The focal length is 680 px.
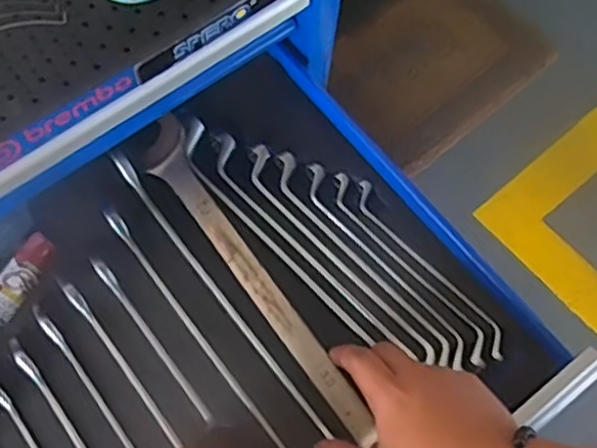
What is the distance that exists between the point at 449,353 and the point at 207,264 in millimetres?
200

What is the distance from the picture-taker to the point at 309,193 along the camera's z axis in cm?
57.9

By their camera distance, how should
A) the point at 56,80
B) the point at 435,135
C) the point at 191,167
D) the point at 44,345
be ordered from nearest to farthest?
the point at 56,80 < the point at 44,345 < the point at 191,167 < the point at 435,135

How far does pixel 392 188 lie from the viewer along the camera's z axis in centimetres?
58.9

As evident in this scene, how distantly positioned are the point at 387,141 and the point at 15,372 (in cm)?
120.6

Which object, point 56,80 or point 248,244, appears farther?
point 248,244

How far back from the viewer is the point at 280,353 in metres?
0.523

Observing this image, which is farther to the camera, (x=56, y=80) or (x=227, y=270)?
(x=227, y=270)

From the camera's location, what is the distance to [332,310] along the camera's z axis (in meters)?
0.543

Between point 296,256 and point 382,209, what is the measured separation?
0.286 feet

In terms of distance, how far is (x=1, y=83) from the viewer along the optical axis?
0.423 meters

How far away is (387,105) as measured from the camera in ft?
5.228

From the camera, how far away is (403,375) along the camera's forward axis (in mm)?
462

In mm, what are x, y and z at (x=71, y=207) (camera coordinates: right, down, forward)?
(-183, -14, 543)

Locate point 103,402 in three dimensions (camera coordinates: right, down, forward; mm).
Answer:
(-147, 135, 512)

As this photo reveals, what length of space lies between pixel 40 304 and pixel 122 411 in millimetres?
105

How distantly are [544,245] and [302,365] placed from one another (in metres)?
1.065

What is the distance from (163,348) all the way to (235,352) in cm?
5.7

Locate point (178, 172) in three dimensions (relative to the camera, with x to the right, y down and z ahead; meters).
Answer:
(-0.100, -0.043, 0.565)

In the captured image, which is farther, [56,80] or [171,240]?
[171,240]

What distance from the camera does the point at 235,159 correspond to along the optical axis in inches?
23.15

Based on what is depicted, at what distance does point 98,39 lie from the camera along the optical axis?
44.2 cm

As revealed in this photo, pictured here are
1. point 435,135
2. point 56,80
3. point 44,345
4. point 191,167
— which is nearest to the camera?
point 56,80
